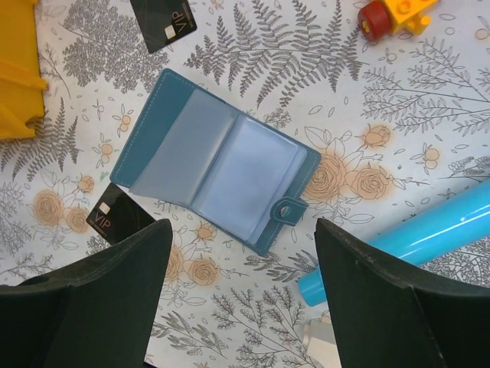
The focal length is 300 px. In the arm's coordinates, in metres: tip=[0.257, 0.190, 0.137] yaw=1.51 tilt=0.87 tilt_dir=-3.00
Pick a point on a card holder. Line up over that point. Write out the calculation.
Card holder: at (210, 160)
Going straight down, the gripper lands at: (267, 212)
Offset right in the picture ≈ -0.060 m
Offset up in the picture ≈ 0.042 m
Picture right, in the arm's axes = (cos(yaw), sin(yaw)) = (cos(1.51), sin(1.51)) = (0.061, 0.998)
Picture up, in the arm's axes = (-sin(yaw), cos(yaw)) = (-0.998, 0.061)
Move = offset right × picture right + offset up × picture up = -0.060 × (0.061, 0.998) + 0.042 × (-0.998, 0.061) = (-0.046, -0.057) m
Target = tip + move = (0.257, 0.190) + (-0.046, -0.057) = (0.211, 0.133) m
Length of the move = √((-0.046)² + (-0.057)²) = 0.073 m
Already lined up (within 0.02 m)? 0.073 ≥ 0.02, so no
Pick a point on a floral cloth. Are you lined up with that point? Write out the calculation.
Floral cloth: at (393, 111)
Going straight down, the gripper lands at: (267, 212)
Offset right in the picture ≈ 0.096 m
Offset up in the picture ≈ 0.081 m
Picture right, in the arm's axes = (cos(yaw), sin(yaw)) = (cos(1.51), sin(1.51)) = (0.061, 0.998)
Picture up, in the arm's axes = (-sin(yaw), cos(yaw)) = (-0.998, 0.061)
Move = offset right × picture right + offset up × picture up = 0.096 × (0.061, 0.998) + 0.081 × (-0.998, 0.061) = (-0.075, 0.101) m
Target = tip + move = (0.257, 0.190) + (-0.075, 0.101) = (0.182, 0.291) m
Length of the move = √((-0.075)² + 0.101²) = 0.126 m
Lined up (within 0.02 m)? 0.126 ≥ 0.02, so no
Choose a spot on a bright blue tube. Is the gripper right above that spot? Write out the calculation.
Bright blue tube: at (456, 222)
Going straight down, the gripper lands at: (267, 212)
Offset right in the picture ≈ 0.132 m
Offset up in the picture ≈ -0.006 m
Picture right, in the arm's axes = (cos(yaw), sin(yaw)) = (cos(1.51), sin(1.51)) = (0.061, 0.998)
Picture up, in the arm's axes = (-sin(yaw), cos(yaw)) = (-0.998, 0.061)
Move = offset right × picture right + offset up × picture up = 0.132 × (0.061, 0.998) + (-0.006) × (-0.998, 0.061) = (0.014, 0.131) m
Target = tip + move = (0.257, 0.190) + (0.014, 0.131) = (0.271, 0.321) m
Length of the move = √(0.014² + 0.131²) = 0.132 m
Lined up (within 0.02 m)? 0.132 ≥ 0.02, so no
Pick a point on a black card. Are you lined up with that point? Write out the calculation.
Black card: at (165, 21)
Going straight down, the gripper lands at: (267, 212)
Offset right in the picture ≈ -0.106 m
Offset up in the picture ≈ 0.176 m
Picture right, in the arm's axes = (cos(yaw), sin(yaw)) = (cos(1.51), sin(1.51)) = (0.061, 0.998)
Picture up, in the arm's axes = (-sin(yaw), cos(yaw)) = (-0.998, 0.061)
Move = offset right × picture right + offset up × picture up = -0.106 × (0.061, 0.998) + 0.176 × (-0.998, 0.061) = (-0.182, -0.095) m
Target = tip + move = (0.257, 0.190) + (-0.182, -0.095) = (0.075, 0.095) m
Length of the move = √((-0.182)² + (-0.095)²) = 0.205 m
Lined up (within 0.02 m)? 0.205 ≥ 0.02, so no
